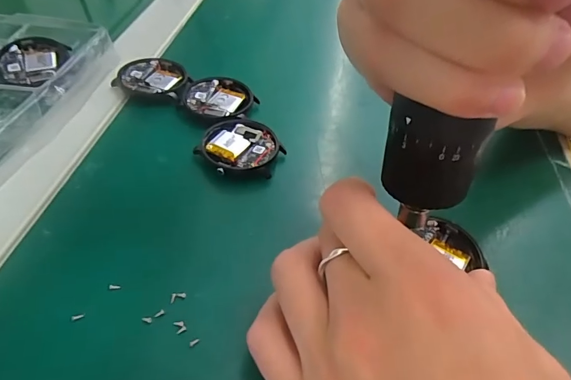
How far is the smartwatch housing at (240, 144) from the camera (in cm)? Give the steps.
Edges: (193, 152), (286, 152)
Actual size: about 5.6 cm
Size in pixels = 286 - 193 = 93 px
Focal length: about 400 px
Distance = focal length * actual size / size in pixels = 400 * 5.6 / 93 = 24.1 cm
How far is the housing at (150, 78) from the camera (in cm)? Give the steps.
Edges: (115, 76), (189, 80)
Actual size: about 5.1 cm
Size in pixels = sqrt((189 - 115)^2 + (80 - 76)^2) = 74 px
Distance = focal length * actual size / size in pixels = 400 * 5.1 / 74 = 27.6 cm
